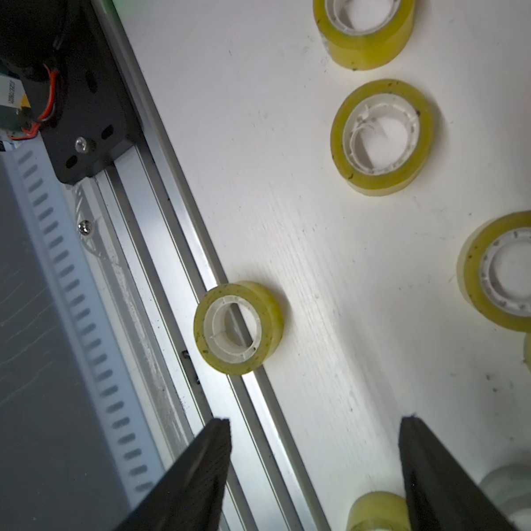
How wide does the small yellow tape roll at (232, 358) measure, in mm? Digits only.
51

